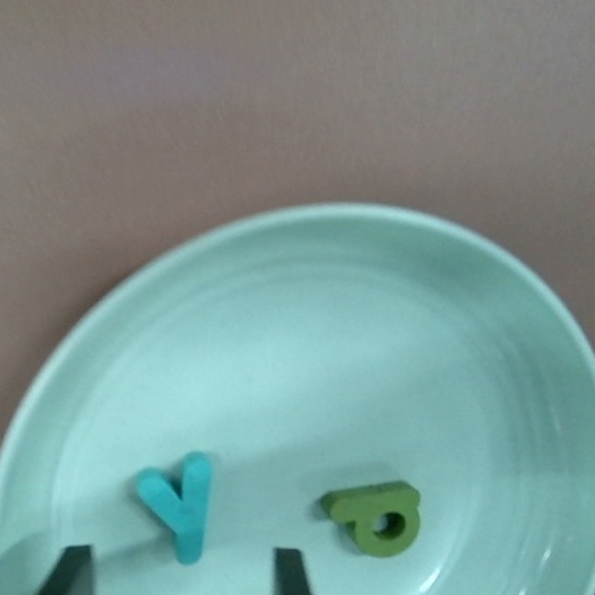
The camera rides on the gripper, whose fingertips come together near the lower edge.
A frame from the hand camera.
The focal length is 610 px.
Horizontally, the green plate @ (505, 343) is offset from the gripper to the right.
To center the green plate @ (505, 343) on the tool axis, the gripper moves 10.0 cm right and 6.1 cm up.
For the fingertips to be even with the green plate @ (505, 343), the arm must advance 3.6 cm.
